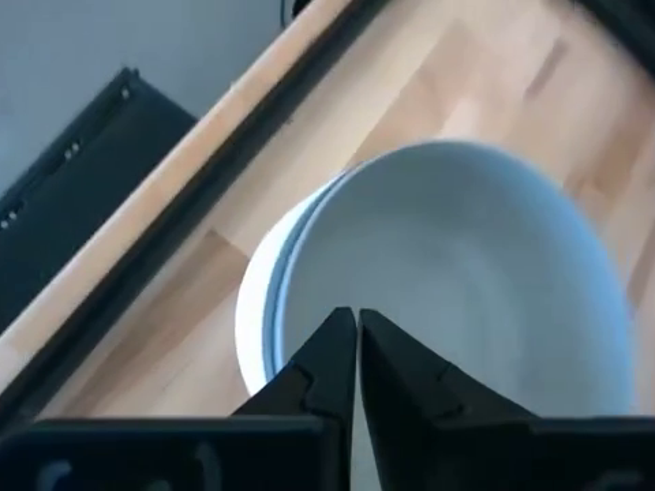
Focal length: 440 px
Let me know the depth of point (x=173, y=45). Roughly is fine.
1123 millimetres.
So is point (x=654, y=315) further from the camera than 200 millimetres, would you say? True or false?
True.
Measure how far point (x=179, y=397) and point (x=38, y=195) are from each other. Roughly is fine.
452 millimetres.
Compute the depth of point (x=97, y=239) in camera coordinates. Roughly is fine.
261 millimetres.
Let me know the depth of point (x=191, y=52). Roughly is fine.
1133 millimetres.
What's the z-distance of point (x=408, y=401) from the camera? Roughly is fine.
64 millimetres.
